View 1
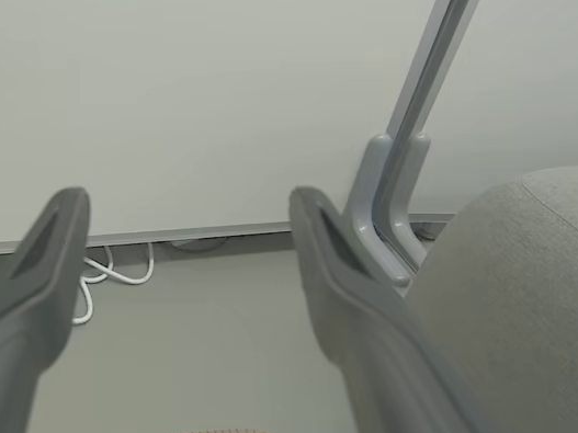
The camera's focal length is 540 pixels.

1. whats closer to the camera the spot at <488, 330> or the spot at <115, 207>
The spot at <488, 330>
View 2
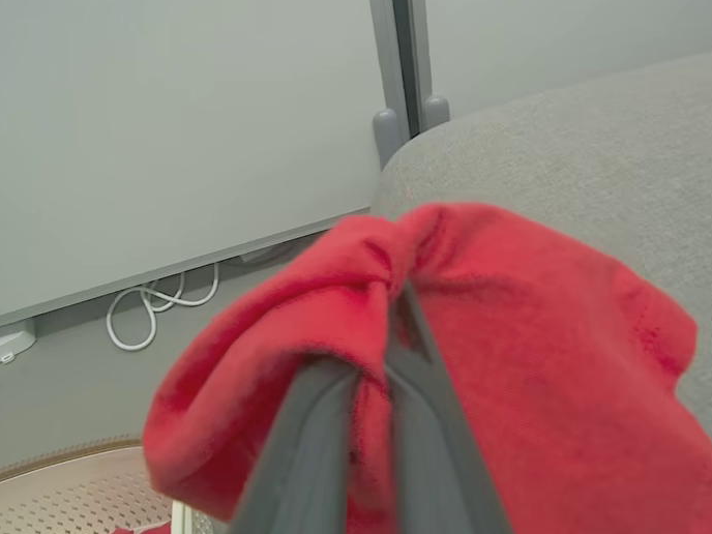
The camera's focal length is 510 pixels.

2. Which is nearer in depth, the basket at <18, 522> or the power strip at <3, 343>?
The basket
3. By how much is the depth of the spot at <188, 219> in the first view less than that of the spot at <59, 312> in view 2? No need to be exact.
5 in
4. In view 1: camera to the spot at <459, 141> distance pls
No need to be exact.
37 in
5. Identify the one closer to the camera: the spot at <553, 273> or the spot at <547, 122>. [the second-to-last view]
The spot at <553, 273>
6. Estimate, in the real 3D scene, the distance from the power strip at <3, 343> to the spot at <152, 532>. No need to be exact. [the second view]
20 in
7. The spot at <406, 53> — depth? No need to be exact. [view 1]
31 in
